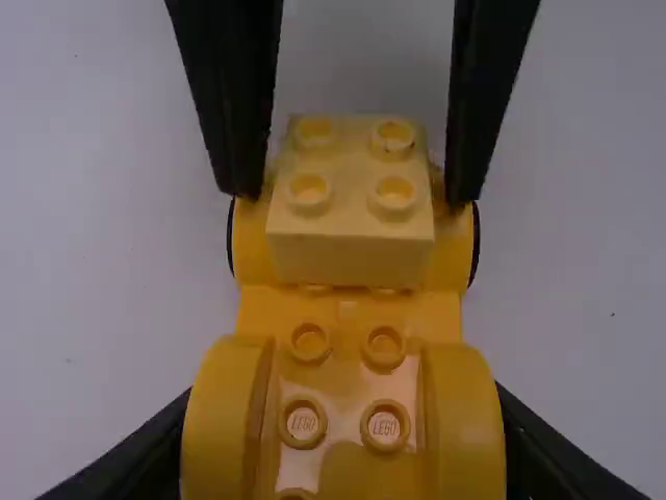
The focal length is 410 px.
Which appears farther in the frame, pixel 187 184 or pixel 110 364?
pixel 187 184

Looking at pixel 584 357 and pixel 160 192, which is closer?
pixel 584 357

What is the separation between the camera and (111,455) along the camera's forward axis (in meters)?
0.061

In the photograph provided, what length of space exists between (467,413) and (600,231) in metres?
0.092

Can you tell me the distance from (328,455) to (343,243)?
0.137 ft

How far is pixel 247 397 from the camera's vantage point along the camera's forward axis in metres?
0.072

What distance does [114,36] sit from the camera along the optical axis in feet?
0.570

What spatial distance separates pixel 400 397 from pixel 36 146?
0.499 feet

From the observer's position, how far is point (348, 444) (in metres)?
0.080

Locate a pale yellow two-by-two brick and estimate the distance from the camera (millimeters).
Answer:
[351, 251], 85 millimeters

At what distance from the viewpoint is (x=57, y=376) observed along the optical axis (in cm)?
10.5

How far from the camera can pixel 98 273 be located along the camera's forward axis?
121 millimetres

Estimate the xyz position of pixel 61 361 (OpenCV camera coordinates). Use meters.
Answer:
(-0.075, 0.029, 0.108)

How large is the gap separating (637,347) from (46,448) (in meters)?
0.153

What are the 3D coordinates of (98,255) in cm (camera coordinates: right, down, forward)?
(-7.5, 0.1, 12.4)

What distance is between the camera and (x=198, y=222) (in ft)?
0.424

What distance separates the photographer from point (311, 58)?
0.166 metres
